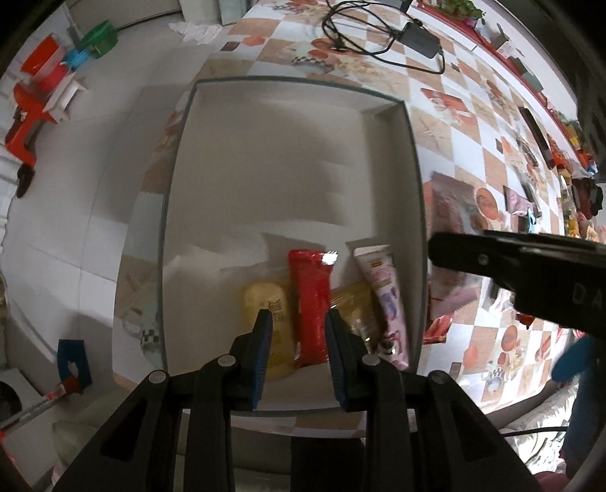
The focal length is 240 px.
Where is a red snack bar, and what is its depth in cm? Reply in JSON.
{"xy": [311, 298], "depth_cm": 17.0}
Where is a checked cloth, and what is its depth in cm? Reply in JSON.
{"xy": [458, 125], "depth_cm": 23.0}
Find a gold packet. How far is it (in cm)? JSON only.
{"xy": [354, 302], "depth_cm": 18.2}
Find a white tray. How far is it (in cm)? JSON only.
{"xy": [287, 159], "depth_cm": 19.6}
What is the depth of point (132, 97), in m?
0.721
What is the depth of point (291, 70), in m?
0.206
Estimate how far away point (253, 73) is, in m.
0.200
